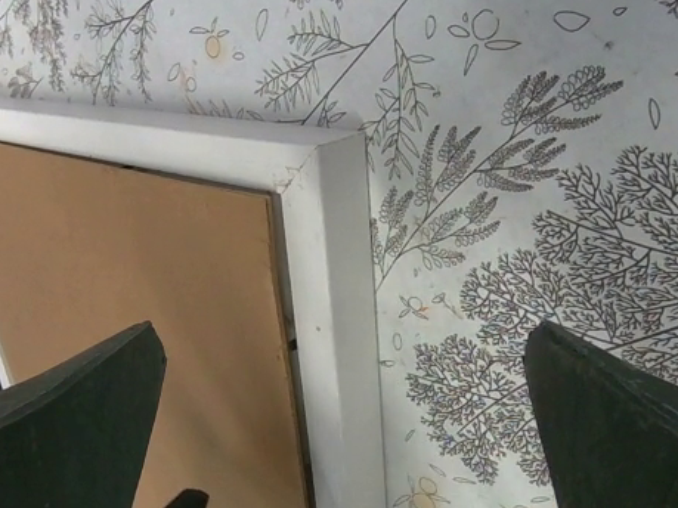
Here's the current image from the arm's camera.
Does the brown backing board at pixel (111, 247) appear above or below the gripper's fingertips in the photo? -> Above.
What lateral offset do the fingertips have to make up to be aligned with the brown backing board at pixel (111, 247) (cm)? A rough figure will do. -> Left by 11 centimeters.
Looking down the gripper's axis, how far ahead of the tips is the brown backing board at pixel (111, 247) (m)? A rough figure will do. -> 0.11 meters.
